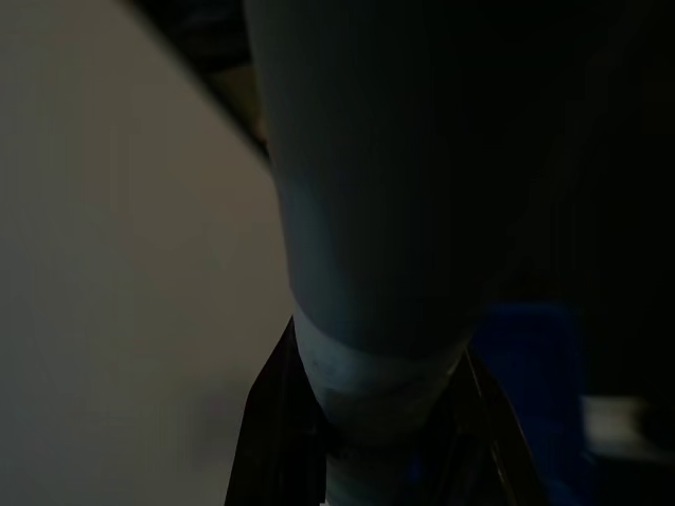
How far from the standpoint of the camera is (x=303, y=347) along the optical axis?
63 millimetres

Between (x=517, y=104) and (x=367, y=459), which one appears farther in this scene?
(x=367, y=459)

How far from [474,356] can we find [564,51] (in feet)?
0.160

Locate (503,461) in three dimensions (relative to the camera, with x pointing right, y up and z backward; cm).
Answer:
(2.4, -3.0, -6.1)

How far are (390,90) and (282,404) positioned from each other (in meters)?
0.046

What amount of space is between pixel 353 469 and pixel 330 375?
27 mm

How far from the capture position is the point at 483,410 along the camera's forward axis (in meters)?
0.066

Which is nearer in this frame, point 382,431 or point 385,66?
point 385,66

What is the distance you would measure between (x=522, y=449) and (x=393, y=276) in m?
0.034

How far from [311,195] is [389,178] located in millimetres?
10

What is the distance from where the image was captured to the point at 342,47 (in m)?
0.043

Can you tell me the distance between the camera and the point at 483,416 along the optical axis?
6.6 cm

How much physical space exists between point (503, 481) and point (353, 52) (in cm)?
6.0

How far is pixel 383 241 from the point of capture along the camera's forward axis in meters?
0.052

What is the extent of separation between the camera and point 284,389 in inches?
2.61

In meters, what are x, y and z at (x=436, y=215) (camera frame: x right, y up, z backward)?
(0.011, 0.004, -0.050)

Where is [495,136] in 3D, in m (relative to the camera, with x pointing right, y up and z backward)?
(0.017, 0.013, -0.047)

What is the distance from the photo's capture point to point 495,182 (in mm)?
50

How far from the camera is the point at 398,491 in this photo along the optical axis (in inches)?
3.21

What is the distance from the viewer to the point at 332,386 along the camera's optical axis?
0.063 meters
